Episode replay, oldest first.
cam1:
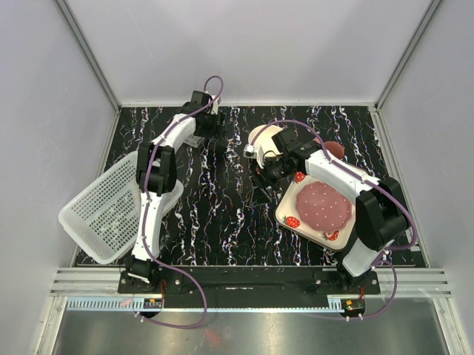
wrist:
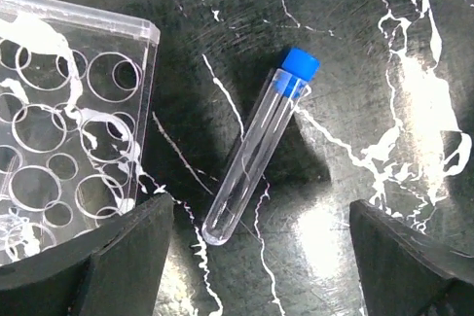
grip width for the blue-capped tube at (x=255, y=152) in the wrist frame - 1.5 centimeters.
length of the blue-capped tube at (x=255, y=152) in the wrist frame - 8.9 centimeters.
